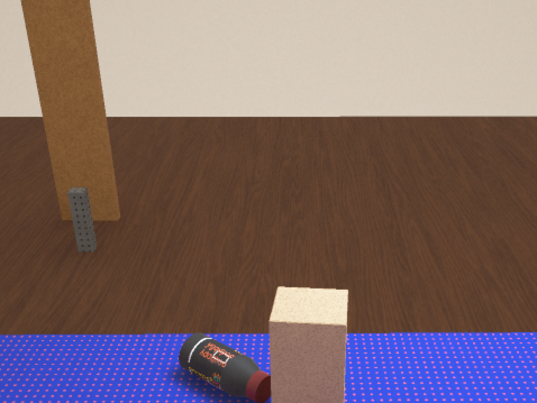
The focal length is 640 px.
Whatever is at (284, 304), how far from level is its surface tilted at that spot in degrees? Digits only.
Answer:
0
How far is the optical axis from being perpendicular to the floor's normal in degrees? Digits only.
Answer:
22
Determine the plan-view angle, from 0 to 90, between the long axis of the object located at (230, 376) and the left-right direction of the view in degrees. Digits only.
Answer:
42
